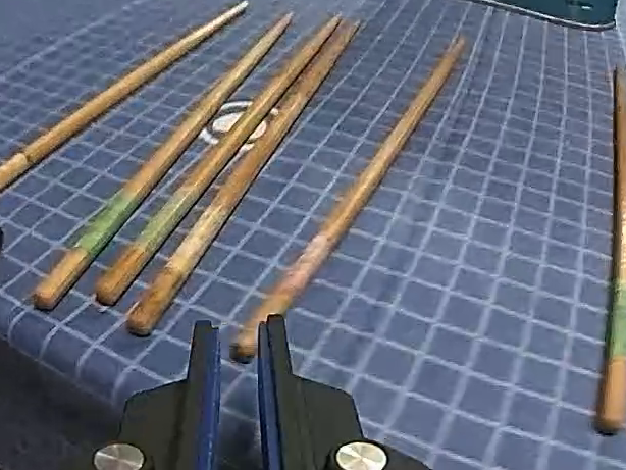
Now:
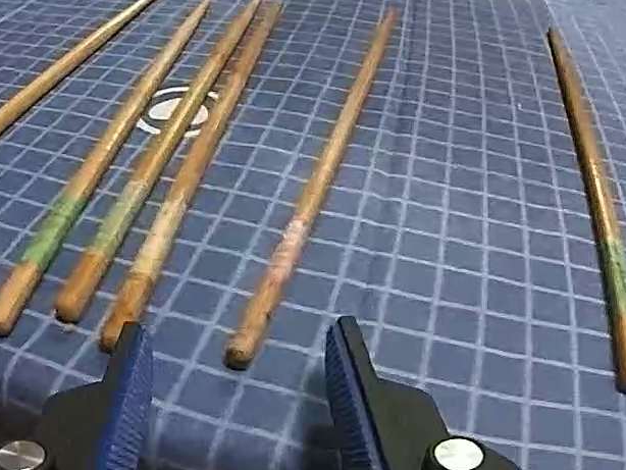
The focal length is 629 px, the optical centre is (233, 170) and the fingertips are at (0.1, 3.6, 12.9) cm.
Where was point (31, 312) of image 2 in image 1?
[75, 292]
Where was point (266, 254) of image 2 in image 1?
[289, 263]
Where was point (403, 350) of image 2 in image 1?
[394, 364]
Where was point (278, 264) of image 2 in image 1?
[296, 273]
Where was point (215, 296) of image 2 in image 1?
[237, 295]
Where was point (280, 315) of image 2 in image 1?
[290, 319]
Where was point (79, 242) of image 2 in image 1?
[127, 236]
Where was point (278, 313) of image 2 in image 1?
[289, 317]
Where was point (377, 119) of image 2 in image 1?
[424, 146]
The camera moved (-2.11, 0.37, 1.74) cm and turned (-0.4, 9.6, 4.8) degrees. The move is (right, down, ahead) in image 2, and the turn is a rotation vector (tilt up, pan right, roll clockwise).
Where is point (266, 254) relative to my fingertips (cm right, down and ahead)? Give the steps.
Same point in image 1: (289, 263)
Lens distortion: small
Corrected for the turn = (289, 263) rotated by (0.4, -9.6, -4.8) degrees = (191, 258)
Shift in x = 191 - 266 = -75 px
Pixels from centre = 191 - 233 = -42 px
Depth = (focal length * move right - pixels from centre * move ahead) / shift = (629 * (-2.11) - (-42) * 1.74) / (-75) = (-1327.19 - (-73.08)) / (-75) = -1254.11 / (-75) = 16.7 cm
Right of the camera = (x - centre x) * depth / focal length = (266 - 233) * 16.7 / 629 = 0.9 cm
Down from the camera = (y - centre y) * depth / focal length = (254 - 170) * 16.7 / 629 = 2.2 cm
From the fingertips = (right, down, depth) - fingertips = (0.9, 2.2, 16.7) - (0.1, 3.6, 12.9) = (0.8, -1.4, 3.8) cm
Would closing now pinch that exact spot? no
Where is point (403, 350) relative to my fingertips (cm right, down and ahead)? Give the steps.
Same point in image 1: (394, 364)
Lens distortion: large, but it has little effect on this depth
Corrected for the turn = (394, 364) rotated by (0.4, -9.6, -4.8) degrees = (300, 344)
Shift in x = 300 - 403 = -103 px
Pixels from centre = 300 - 233 = 67 px
Depth = (focal length * move right - pixels from centre * move ahead) / shift = (629 * (-2.11) - 67 * 1.74) / (-103) = (-1327.19 - 116.58) / (-103) = -1443.77 / (-103) = 14.0 cm
Right of the camera ≈ 4.0 cm
Down from the camera ≈ 4.3 cm
From the fingertips = (right, down, depth) - fingertips = (4.0, 4.3, 14.0) - (0.1, 3.6, 12.9) = (3.9, 0.7, 1.1) cm
Would closing now pinch that exact spot? maybe
